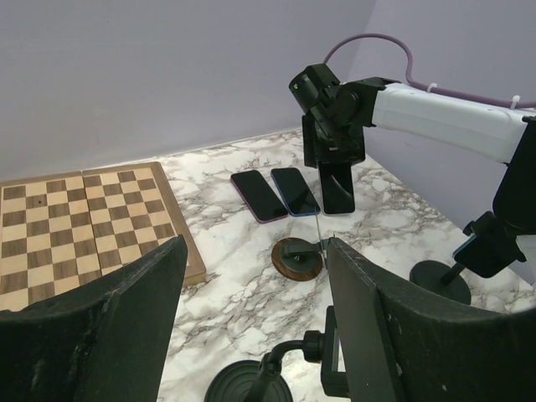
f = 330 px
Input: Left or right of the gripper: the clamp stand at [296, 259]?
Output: right
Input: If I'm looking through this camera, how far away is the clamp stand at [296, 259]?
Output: 0.579 metres
